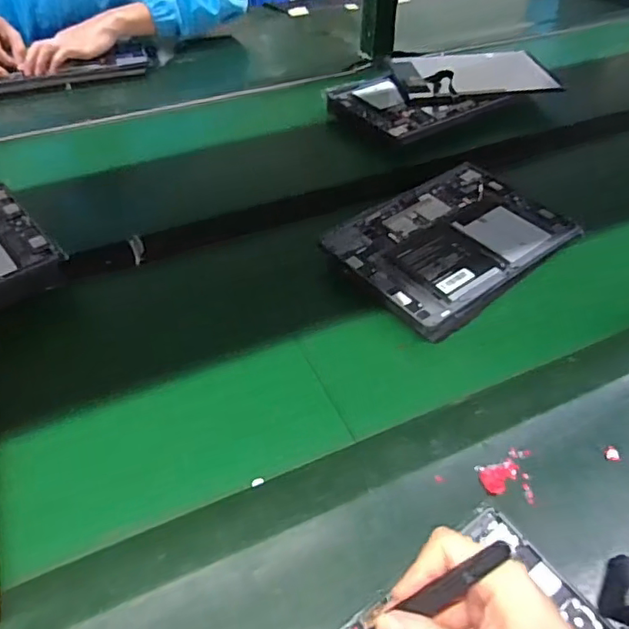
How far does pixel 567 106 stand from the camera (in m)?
1.737

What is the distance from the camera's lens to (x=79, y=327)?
53.5 cm

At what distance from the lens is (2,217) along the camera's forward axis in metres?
0.583

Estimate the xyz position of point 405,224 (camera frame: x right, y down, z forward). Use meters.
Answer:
(0.101, -0.100, 0.621)

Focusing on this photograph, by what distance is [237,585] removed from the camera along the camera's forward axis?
14.87 inches

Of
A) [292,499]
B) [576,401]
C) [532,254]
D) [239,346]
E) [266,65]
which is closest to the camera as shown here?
[292,499]

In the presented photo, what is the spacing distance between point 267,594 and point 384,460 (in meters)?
0.131

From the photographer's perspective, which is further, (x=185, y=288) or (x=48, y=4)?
(x=48, y=4)

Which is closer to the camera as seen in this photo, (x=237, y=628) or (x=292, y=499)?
(x=237, y=628)

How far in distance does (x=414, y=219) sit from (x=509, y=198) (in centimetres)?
12.8

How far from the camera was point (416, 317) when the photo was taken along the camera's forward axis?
1.719ft

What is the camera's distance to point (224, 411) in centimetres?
48.1

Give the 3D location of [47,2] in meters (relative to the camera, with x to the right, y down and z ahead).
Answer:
(-0.494, -0.576, 1.033)

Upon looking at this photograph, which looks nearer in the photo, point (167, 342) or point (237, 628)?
point (237, 628)

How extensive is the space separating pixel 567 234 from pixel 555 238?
0.71 inches

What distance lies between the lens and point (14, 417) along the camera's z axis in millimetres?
476

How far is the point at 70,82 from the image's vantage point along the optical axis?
89.0 centimetres

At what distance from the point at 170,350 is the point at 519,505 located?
33.1 cm

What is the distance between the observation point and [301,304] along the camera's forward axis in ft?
1.843

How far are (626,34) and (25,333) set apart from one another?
1608 mm

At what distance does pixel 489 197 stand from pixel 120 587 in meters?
0.550

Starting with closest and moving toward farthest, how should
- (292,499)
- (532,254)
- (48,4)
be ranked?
(292,499) < (532,254) < (48,4)

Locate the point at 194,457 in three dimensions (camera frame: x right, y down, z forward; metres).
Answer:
(-0.096, 0.115, 0.449)
